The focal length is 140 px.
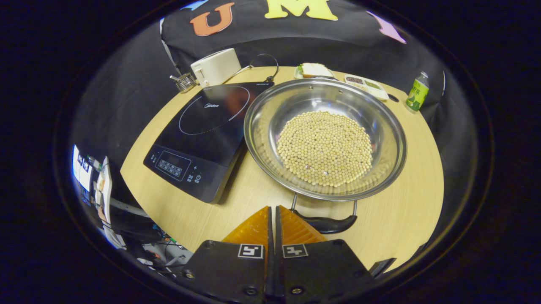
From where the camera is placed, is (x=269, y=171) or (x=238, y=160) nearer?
(x=269, y=171)

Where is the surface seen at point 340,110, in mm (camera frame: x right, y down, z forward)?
(154, -112, 259)

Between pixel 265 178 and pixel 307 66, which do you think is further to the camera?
pixel 307 66

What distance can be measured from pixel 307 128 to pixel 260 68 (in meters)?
0.51

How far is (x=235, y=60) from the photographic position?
1.552ft

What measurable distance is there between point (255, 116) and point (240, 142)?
0.06 metres

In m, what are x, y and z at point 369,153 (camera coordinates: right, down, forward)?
(0.183, -0.005, 0.205)

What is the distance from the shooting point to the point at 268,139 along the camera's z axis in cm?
23.7

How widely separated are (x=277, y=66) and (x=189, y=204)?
0.64 metres

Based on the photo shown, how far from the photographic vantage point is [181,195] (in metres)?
0.22

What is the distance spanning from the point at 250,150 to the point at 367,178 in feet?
0.61

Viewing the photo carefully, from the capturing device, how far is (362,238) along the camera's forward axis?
5.51 inches

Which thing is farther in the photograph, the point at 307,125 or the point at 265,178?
the point at 307,125

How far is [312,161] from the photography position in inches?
8.66

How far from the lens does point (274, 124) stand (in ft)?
0.84

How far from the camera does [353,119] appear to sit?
24.7 centimetres

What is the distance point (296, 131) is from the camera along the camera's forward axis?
0.837 ft
